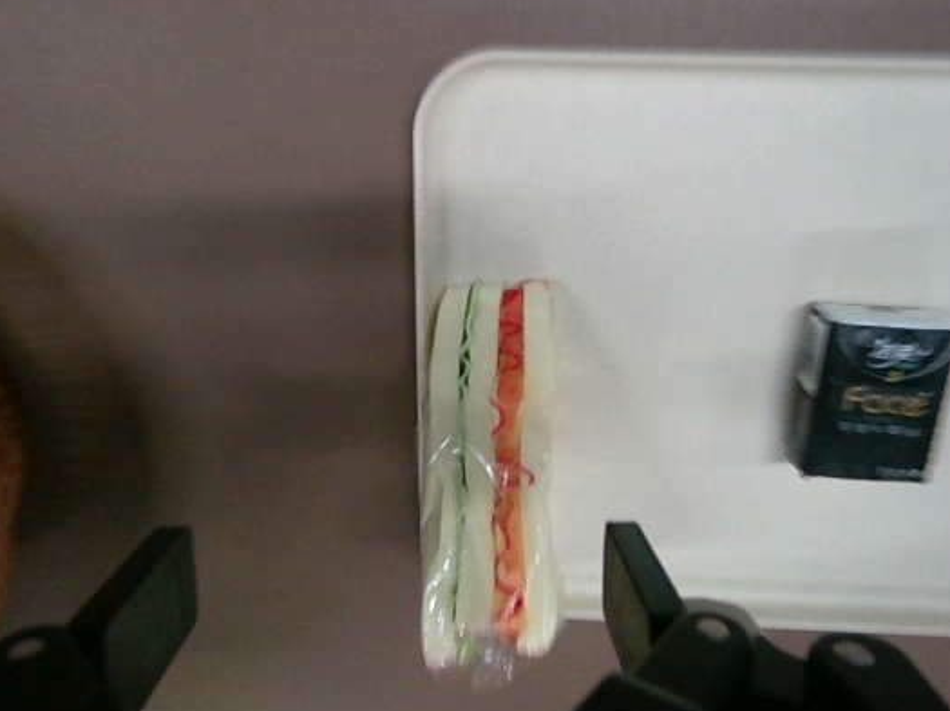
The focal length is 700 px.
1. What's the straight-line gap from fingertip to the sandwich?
97 mm.
